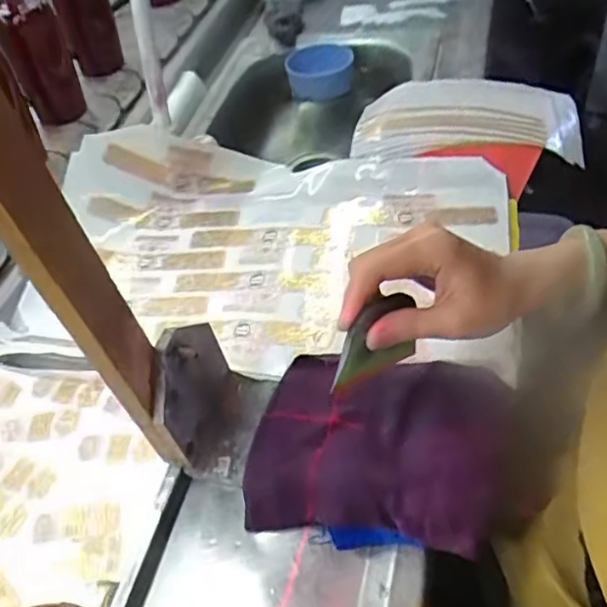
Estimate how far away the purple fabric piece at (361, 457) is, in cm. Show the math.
Edge pixels: (248, 455), (509, 455)
Real size ≈ 20.6 cm
Size in the image = 509 - 248 = 261 px
Focal length ≈ 600 px
Distance = focal length · real size / size in the image = 600 · 20.6 / 261 = 47.4 cm
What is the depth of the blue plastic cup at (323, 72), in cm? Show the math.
Edge pixels: (285, 68), (353, 68)
Real size ≈ 11.8 cm
Size in the image = 353 - 285 = 68 px
Distance = focal length · real size / size in the image = 600 · 11.8 / 68 = 104.1 cm
